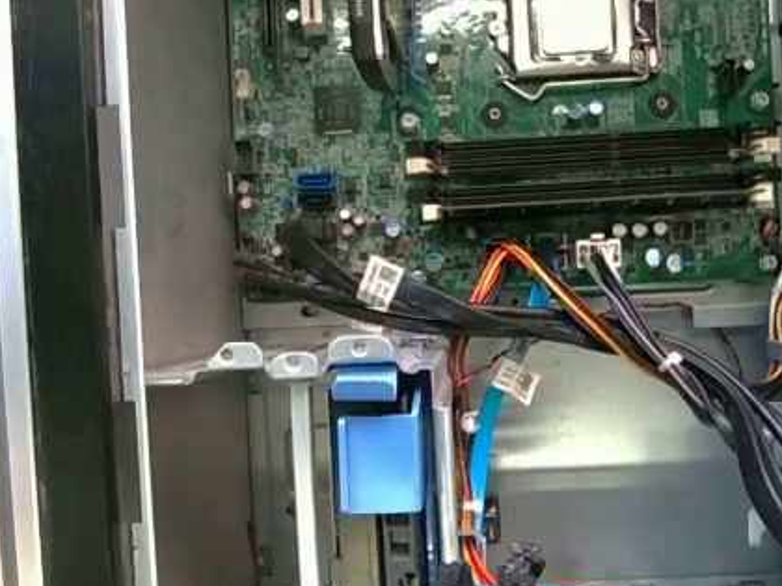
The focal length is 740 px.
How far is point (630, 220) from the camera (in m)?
0.328
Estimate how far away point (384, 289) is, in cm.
26.8
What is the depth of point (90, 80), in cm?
18.4
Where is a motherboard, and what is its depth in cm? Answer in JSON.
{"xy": [492, 47], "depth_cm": 33.4}
